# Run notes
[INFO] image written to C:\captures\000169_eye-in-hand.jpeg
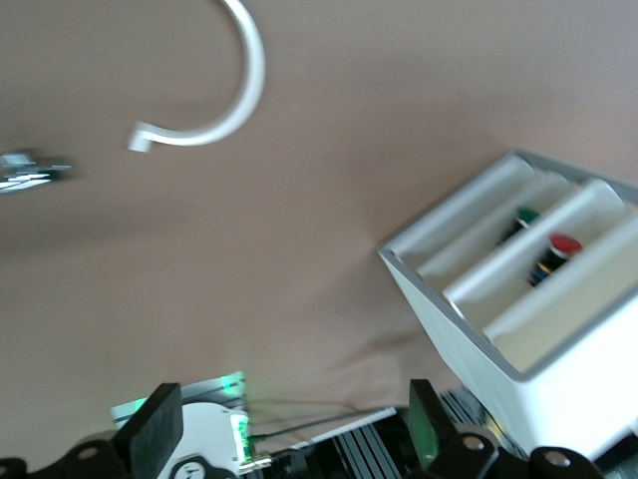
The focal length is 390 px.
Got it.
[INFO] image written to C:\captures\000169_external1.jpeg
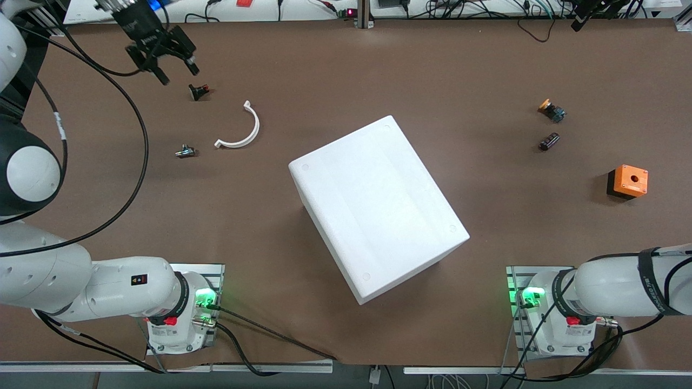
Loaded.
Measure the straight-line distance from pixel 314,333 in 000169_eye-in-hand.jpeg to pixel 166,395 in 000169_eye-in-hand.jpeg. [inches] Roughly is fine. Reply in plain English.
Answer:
The direct distance between pixel 314,333 in 000169_eye-in-hand.jpeg and pixel 166,395 in 000169_eye-in-hand.jpeg works out to 21in.
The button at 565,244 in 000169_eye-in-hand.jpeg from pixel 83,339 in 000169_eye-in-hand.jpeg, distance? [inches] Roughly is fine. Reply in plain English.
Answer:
Straight-line distance, the button at 565,244 in 000169_eye-in-hand.jpeg to pixel 83,339 in 000169_eye-in-hand.jpeg: 25in.
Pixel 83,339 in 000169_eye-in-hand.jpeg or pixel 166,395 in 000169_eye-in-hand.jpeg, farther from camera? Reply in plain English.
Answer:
Of pixel 83,339 in 000169_eye-in-hand.jpeg and pixel 166,395 in 000169_eye-in-hand.jpeg, the one farther from the camera is pixel 83,339 in 000169_eye-in-hand.jpeg.
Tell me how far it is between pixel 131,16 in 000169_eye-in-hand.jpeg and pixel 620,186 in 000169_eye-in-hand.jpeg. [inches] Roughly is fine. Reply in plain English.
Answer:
Pixel 131,16 in 000169_eye-in-hand.jpeg and pixel 620,186 in 000169_eye-in-hand.jpeg are 23in apart.
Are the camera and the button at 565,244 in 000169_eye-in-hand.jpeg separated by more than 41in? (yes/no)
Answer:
no
